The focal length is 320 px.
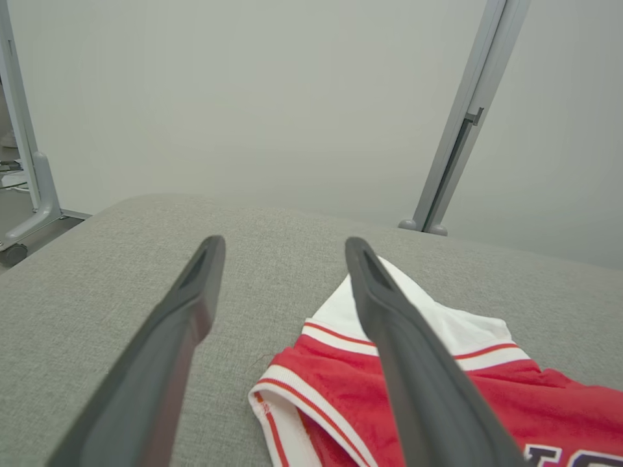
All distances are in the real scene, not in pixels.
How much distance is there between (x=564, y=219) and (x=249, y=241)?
715mm

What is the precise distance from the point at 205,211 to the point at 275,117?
0.354 m

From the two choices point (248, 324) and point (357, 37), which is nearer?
point (248, 324)

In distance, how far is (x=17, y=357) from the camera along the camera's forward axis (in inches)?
7.87

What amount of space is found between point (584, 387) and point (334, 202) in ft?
1.920

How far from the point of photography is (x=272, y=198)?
781 mm

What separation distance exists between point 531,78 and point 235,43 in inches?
22.53

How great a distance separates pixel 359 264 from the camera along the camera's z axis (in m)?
0.092

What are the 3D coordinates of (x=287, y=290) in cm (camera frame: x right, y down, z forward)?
(-2.2, 5.3, 29.2)

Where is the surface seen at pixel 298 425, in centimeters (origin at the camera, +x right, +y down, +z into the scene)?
(-0.8, 11.1, 18.5)

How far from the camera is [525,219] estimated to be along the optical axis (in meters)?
0.723

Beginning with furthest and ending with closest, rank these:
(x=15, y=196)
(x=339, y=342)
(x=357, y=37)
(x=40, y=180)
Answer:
(x=15, y=196)
(x=40, y=180)
(x=357, y=37)
(x=339, y=342)

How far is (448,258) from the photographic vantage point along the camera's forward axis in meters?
0.387

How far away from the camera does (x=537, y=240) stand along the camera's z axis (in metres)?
0.743

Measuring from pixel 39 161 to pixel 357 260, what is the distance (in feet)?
3.541

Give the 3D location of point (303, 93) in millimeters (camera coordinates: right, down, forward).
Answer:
(-17, -293, 654)

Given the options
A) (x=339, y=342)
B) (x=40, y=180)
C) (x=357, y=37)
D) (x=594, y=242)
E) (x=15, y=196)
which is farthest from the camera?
(x=15, y=196)

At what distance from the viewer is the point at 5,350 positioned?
0.203m

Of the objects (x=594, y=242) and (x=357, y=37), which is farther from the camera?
(x=594, y=242)

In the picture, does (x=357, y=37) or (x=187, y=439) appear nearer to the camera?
(x=187, y=439)

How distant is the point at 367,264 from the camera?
3.62 inches

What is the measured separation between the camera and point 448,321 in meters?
0.257

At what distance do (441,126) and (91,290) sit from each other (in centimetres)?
65.4
